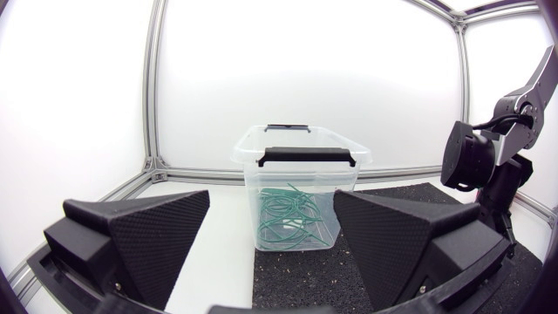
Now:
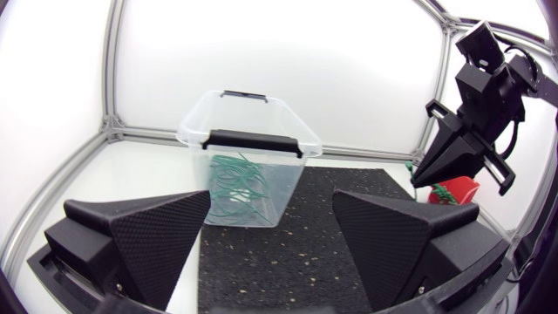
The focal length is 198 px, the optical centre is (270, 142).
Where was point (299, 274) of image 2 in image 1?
[361, 289]
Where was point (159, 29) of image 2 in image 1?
[196, 72]
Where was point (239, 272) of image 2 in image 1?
[298, 294]
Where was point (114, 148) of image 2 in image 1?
[158, 187]
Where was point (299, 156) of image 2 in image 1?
[352, 165]
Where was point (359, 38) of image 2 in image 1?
[383, 58]
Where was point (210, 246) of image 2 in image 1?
[265, 271]
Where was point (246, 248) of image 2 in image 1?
[303, 270]
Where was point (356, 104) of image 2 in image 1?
[393, 123]
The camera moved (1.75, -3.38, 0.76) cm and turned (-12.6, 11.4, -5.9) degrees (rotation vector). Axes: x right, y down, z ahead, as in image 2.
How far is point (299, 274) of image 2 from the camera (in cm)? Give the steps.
In image 1: (361, 289)
Lens distortion: too large to triangulate
Estimated depth ~ 24.7 cm
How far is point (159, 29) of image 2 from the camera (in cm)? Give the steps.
In image 1: (196, 72)
Lens distortion: too large to triangulate
Estimated depth ~ 44.5 cm
